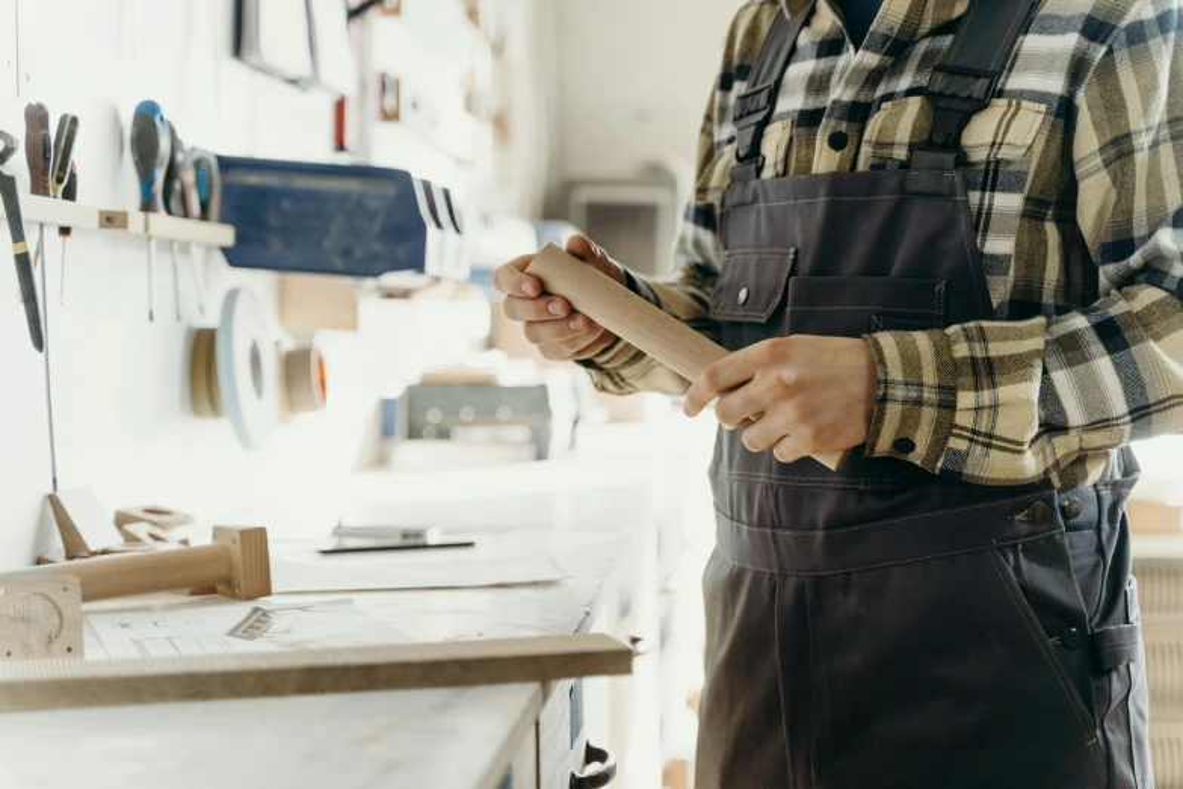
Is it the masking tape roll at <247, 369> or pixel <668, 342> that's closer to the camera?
Pixel <668, 342>, it seems.
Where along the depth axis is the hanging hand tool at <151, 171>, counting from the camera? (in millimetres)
Roughly 1785 millimetres from the viewpoint.
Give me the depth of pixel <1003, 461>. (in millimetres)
Looks like 1437 millimetres.
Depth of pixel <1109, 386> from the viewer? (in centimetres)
About 144.1 centimetres from the camera.
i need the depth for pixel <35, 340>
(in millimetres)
Roughly 1633 millimetres from the viewpoint.
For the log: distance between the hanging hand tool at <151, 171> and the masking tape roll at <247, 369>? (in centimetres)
About 30.9 centimetres.
